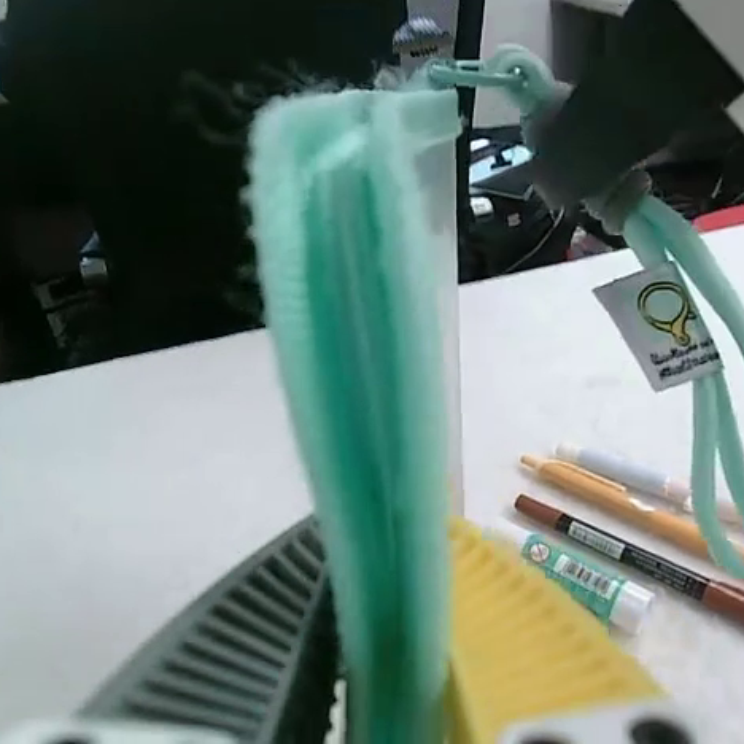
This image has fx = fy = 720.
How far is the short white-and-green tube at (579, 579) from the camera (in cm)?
31.8
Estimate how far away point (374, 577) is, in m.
0.102
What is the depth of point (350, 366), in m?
0.099
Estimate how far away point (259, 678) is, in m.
0.088
